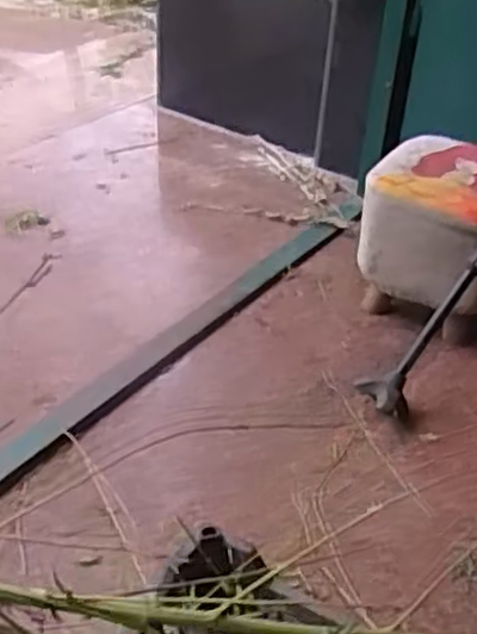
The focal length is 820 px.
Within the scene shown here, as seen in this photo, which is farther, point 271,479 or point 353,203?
point 353,203

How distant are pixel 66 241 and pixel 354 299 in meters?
0.501

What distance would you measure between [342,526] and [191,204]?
729 mm

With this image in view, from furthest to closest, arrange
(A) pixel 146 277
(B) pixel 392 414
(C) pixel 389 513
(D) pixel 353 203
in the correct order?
(D) pixel 353 203, (A) pixel 146 277, (B) pixel 392 414, (C) pixel 389 513

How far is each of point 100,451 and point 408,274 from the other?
0.515m

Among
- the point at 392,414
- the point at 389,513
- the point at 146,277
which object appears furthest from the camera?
the point at 146,277

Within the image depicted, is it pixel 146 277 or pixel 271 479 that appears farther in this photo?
pixel 146 277

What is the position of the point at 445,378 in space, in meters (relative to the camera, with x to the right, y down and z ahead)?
(0.308, 0.091, 1.208)

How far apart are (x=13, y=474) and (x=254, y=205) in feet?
2.390

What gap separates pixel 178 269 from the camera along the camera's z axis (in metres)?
1.373

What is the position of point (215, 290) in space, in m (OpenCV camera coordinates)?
(-0.035, -0.041, 1.285)

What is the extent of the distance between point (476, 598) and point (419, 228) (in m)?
0.514

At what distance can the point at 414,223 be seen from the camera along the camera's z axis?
116.2cm

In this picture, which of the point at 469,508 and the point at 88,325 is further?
the point at 88,325

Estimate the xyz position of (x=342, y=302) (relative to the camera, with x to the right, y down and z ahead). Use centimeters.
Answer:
(16.7, -2.4, 130.7)

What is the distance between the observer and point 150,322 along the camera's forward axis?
1.232 meters

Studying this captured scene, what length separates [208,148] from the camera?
169.2 centimetres

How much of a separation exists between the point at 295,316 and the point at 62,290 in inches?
14.11

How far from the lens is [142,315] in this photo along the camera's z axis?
1.249m

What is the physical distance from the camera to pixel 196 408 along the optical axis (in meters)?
1.128

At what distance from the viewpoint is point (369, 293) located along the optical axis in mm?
1312

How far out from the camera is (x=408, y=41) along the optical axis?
56.49 inches

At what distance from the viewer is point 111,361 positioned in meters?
1.152
